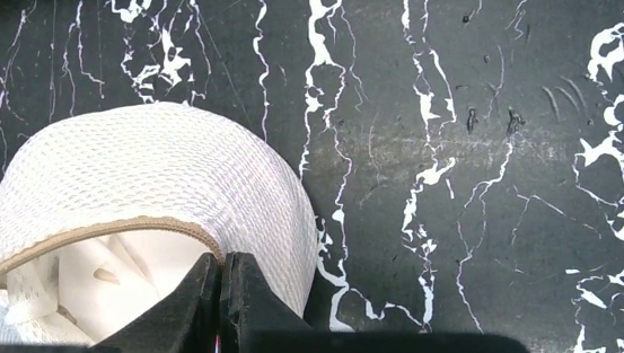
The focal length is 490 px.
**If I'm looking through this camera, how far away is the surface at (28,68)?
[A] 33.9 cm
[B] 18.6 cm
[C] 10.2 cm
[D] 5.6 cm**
[A]

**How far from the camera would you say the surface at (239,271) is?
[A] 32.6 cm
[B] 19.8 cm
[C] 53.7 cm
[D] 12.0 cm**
[D]

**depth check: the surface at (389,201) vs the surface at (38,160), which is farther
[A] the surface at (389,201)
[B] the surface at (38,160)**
[A]

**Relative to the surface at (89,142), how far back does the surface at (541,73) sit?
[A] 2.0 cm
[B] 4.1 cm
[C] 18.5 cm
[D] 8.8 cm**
[D]

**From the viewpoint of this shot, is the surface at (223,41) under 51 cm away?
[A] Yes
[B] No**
[A]

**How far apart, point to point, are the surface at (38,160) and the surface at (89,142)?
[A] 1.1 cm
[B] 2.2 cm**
[B]

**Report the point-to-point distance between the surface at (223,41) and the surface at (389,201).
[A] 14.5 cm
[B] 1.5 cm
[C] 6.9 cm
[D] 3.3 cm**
[A]

